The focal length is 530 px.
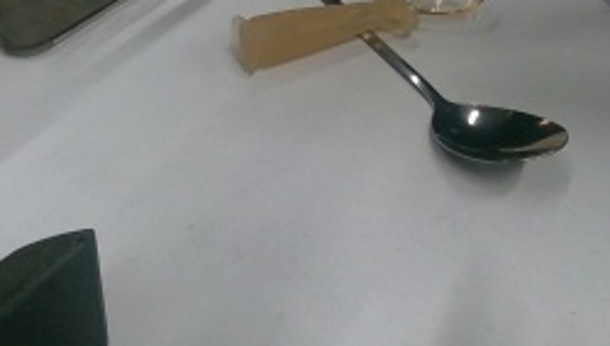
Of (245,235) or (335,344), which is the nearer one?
(335,344)

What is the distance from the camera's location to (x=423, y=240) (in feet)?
0.526

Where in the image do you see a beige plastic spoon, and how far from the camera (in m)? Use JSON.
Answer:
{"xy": [333, 23], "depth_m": 0.219}

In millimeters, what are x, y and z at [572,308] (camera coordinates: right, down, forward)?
(76, 39, 147)

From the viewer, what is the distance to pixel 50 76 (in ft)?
0.653

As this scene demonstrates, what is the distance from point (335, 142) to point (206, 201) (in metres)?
0.051

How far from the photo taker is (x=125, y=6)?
23.4cm

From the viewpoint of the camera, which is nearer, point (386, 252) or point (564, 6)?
point (386, 252)

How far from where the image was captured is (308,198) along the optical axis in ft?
0.552

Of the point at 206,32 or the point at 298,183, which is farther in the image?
the point at 206,32

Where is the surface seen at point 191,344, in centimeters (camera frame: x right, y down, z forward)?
(-2.9, 4.4, 13.2)

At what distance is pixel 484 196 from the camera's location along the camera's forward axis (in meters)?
0.175

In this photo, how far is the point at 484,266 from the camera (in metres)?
0.155

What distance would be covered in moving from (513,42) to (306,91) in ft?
0.339

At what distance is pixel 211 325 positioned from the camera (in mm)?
136

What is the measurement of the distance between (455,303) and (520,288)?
0.071 feet

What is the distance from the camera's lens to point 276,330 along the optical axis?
136 mm

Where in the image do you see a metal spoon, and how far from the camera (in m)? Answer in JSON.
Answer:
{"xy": [496, 132], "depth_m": 0.174}

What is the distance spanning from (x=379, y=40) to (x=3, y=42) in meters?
0.146
